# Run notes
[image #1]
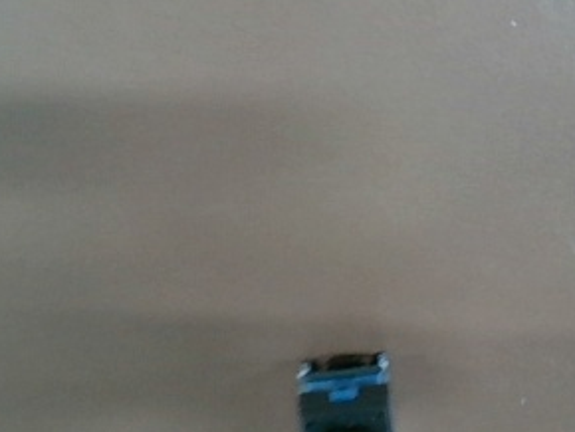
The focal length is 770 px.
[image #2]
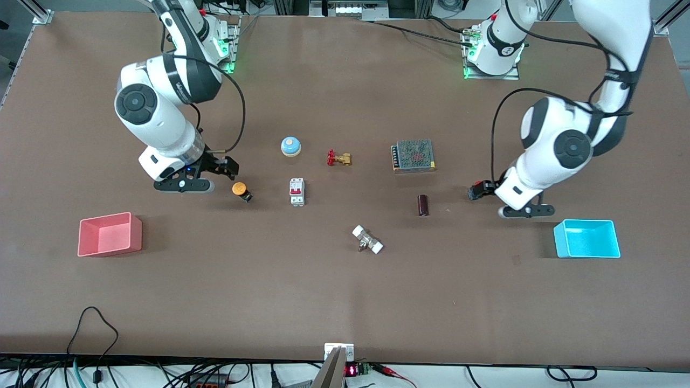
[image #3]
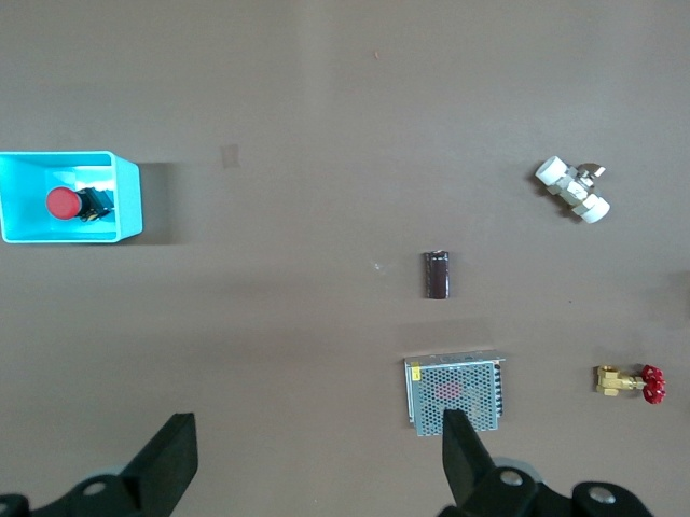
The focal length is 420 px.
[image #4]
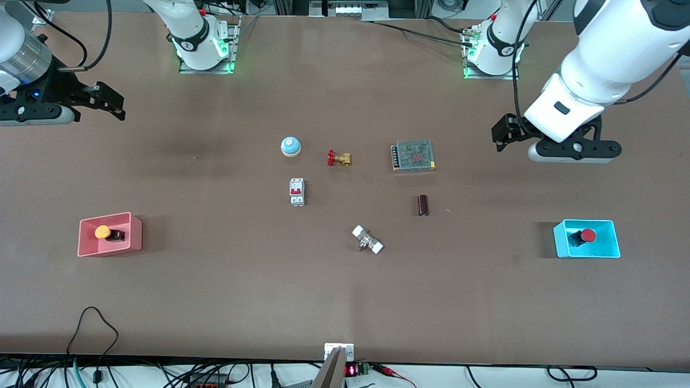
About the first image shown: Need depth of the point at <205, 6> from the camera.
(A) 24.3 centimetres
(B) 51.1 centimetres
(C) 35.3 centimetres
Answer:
(A)
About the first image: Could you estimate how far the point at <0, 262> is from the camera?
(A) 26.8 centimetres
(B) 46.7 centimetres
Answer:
(A)
